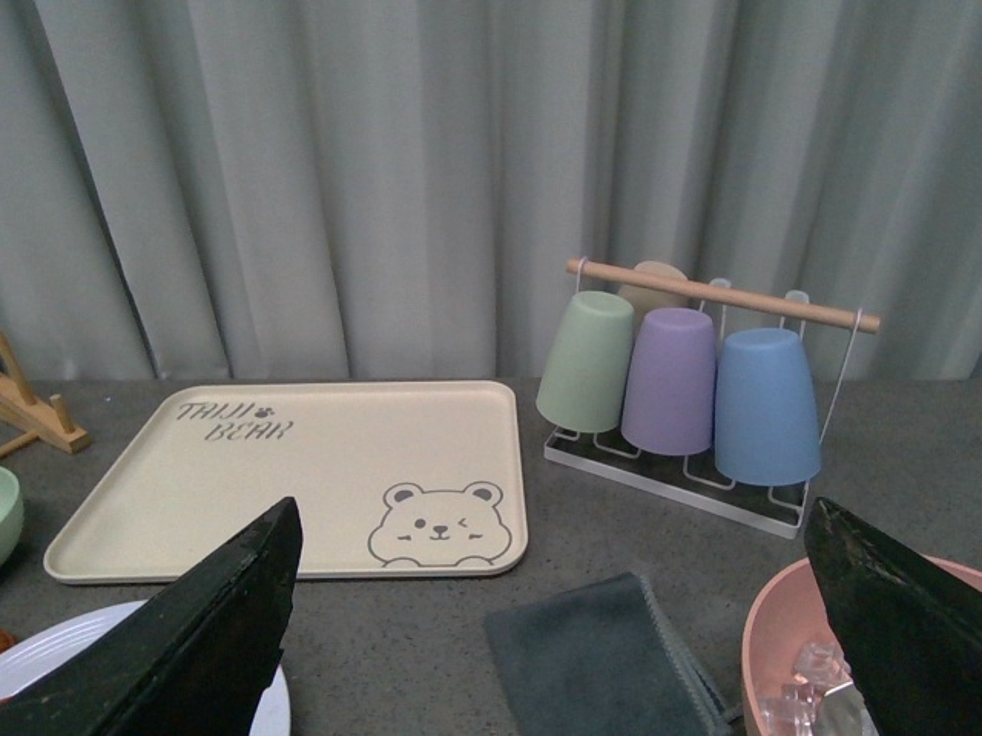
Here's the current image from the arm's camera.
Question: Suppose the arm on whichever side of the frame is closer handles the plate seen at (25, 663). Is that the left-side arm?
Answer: yes

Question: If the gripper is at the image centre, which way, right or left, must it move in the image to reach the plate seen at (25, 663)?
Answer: left

